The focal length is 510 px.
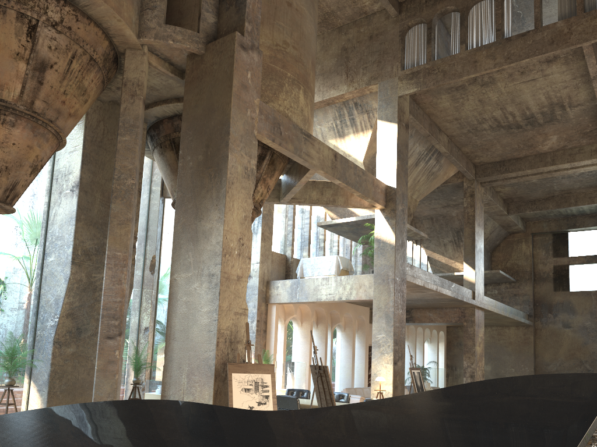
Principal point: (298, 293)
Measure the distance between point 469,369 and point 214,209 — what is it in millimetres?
14339

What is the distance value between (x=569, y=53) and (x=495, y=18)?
203 cm

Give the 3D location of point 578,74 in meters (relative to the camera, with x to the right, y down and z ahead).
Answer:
(7.37, -5.74, 13.47)

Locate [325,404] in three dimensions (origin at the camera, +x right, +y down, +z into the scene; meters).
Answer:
(0.45, 1.87, 8.52)

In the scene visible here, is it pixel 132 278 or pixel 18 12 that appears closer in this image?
pixel 18 12

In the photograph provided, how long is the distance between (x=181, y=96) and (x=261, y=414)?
9.89 m

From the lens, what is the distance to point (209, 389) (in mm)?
7062

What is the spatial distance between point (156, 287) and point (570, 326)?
21.4m

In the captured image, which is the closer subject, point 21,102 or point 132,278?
point 21,102

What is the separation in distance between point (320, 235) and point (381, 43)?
684 cm

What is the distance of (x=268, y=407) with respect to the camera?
694 cm

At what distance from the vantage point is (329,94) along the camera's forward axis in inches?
600

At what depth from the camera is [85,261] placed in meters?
9.38

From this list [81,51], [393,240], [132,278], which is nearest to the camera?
[81,51]

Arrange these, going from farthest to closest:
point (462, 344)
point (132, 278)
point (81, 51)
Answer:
point (462, 344), point (132, 278), point (81, 51)

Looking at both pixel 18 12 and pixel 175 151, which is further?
pixel 175 151

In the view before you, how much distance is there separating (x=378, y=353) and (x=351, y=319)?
6.75 meters

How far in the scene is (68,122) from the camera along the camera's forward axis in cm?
790

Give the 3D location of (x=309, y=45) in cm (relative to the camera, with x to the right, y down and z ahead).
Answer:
(25, -539, 1116)

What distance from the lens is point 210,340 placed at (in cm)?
717

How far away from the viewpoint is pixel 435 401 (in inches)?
30.3

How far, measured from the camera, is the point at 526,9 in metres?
17.2

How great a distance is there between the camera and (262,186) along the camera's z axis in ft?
36.3
